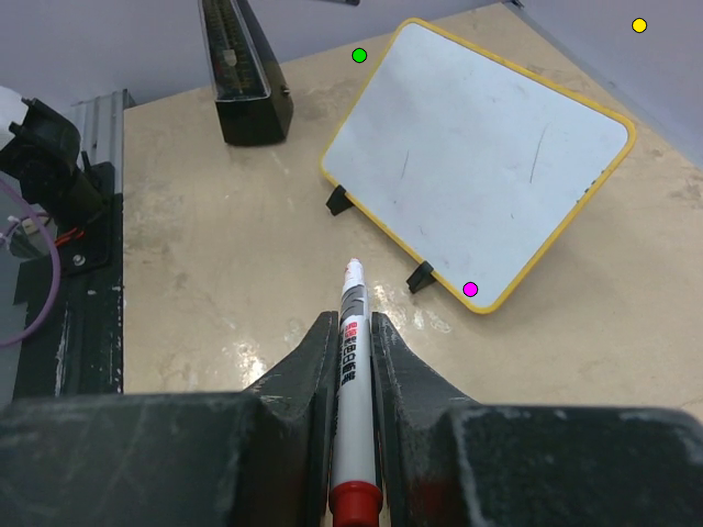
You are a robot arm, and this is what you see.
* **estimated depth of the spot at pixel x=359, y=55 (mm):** 738
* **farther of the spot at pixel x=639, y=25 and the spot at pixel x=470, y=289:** spot at pixel x=639, y=25
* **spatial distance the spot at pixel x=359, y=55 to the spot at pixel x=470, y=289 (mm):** 513
